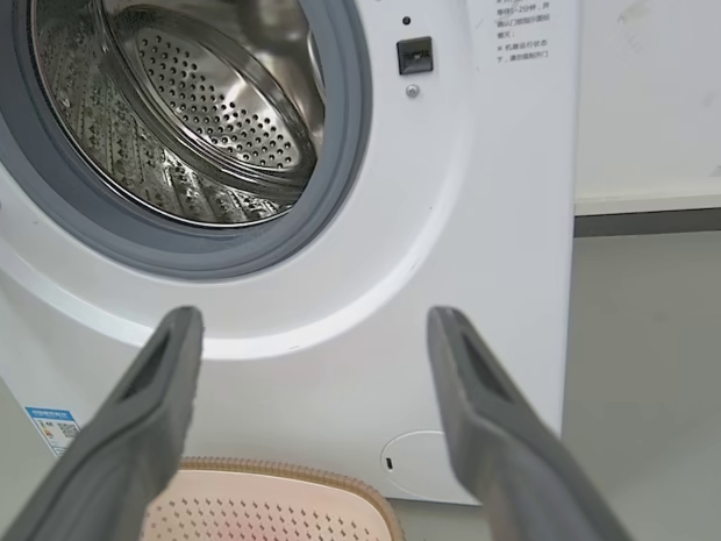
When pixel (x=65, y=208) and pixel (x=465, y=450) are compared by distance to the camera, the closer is pixel (x=465, y=450).
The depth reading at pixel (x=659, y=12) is 34 inches.
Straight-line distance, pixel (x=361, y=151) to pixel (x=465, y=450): 15 inches.
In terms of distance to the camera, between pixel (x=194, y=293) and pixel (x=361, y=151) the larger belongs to pixel (x=194, y=293).
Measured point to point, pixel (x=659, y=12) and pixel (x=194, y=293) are 31 inches apart.
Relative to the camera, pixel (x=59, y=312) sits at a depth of 22 inches.
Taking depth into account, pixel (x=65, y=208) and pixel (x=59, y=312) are 4 inches apart.
